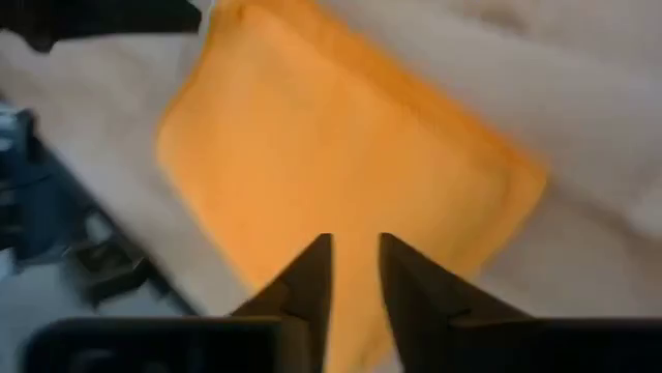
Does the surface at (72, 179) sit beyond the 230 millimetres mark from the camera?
yes
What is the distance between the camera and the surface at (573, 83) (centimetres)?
around 12.2 centimetres
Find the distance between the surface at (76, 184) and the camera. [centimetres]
around 35.2 centimetres
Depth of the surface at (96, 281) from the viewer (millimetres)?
around 246 millimetres
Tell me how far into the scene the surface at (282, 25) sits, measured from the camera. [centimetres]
around 19.0 centimetres
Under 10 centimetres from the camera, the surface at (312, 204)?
no
